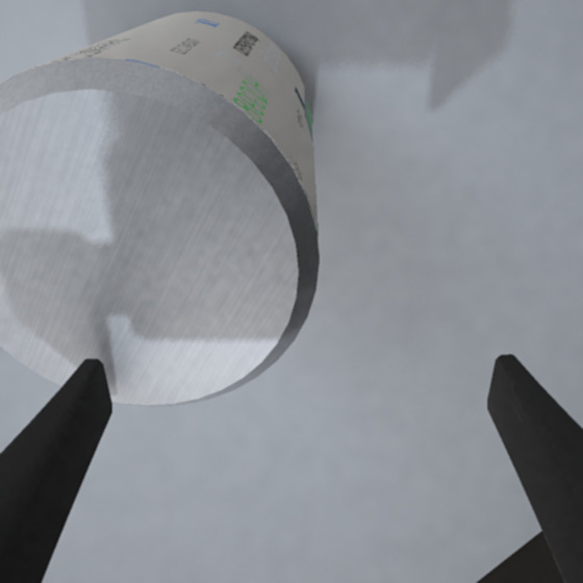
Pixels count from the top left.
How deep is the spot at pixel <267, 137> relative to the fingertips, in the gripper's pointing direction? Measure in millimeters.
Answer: That'd be 6 mm.
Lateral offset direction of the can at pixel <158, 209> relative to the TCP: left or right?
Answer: Pretty sure it's left.
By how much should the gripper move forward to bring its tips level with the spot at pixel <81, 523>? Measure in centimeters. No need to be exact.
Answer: Something like 12 cm.
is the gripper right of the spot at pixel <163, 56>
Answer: yes
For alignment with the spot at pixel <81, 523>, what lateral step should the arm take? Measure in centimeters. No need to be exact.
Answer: Maybe 12 cm to the left.
